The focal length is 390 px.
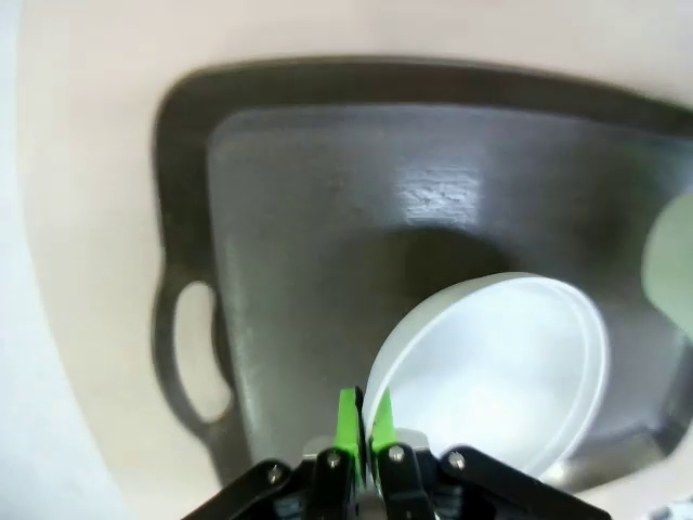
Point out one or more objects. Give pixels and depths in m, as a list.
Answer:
- white bowl (494, 374): 0.167 m

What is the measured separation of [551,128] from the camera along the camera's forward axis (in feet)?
0.59

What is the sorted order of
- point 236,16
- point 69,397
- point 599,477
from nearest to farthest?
point 236,16, point 69,397, point 599,477

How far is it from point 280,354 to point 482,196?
134 millimetres

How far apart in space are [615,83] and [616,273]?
0.401ft

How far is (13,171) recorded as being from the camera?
0.16 metres

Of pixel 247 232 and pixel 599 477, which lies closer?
pixel 247 232

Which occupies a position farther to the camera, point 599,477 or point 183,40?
point 599,477

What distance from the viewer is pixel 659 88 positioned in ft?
0.59

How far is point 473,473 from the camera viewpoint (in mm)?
86

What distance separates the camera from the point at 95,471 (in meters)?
0.23

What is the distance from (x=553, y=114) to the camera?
179mm

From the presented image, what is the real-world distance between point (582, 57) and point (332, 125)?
0.494 feet

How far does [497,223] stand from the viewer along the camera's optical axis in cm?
19.5

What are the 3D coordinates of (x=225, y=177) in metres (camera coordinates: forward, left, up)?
(0.173, 0.053, 0.042)

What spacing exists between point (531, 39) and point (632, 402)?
0.988ft

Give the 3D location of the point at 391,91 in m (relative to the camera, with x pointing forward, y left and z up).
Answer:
(0.168, -0.023, 0.081)

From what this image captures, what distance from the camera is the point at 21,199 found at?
0.533ft
